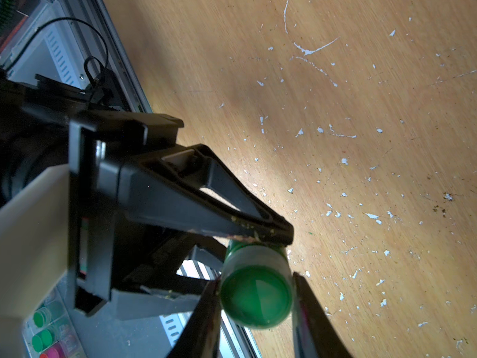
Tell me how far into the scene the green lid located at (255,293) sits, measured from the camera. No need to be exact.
About 0.08 m from the camera.
